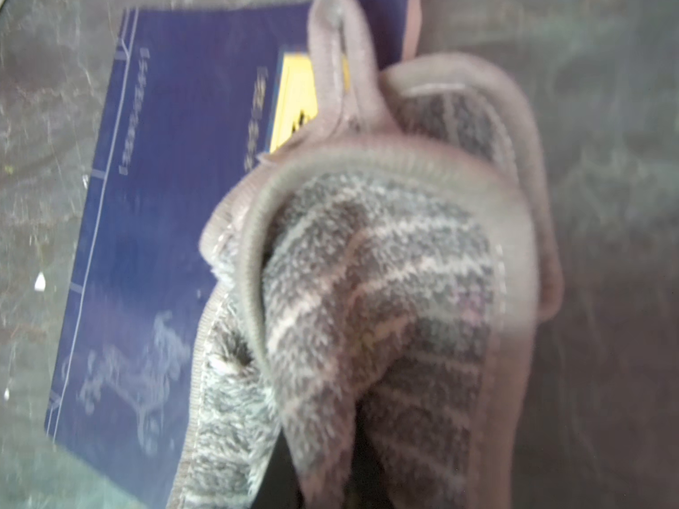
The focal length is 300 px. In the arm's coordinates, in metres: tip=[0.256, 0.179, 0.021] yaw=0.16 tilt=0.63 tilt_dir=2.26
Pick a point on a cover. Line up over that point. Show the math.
Cover: pixel (160, 196)
Going straight down, the gripper lands at: (339, 405)
Error right in the picture ≈ -0.073 m
Error up in the picture ≈ 0.074 m
Picture right, in the arm's axes = (cos(yaw), sin(yaw)) = (cos(0.16), sin(0.16)) = (0.987, 0.159)
Picture up, in the arm's axes = (-sin(yaw), cos(yaw)) = (-0.159, 0.987)
Move = error right × picture right + error up × picture up = -0.073 × (0.987, 0.159) + 0.074 × (-0.159, 0.987) = (-0.084, 0.061) m
New position = tip + move = (0.256, 0.179) + (-0.084, 0.061) = (0.172, 0.240) m
Length of the move = √((-0.084)² + 0.061²) = 0.104 m
Lined up before the move (within 0.02 m)? 0.104 ≥ 0.02, so no
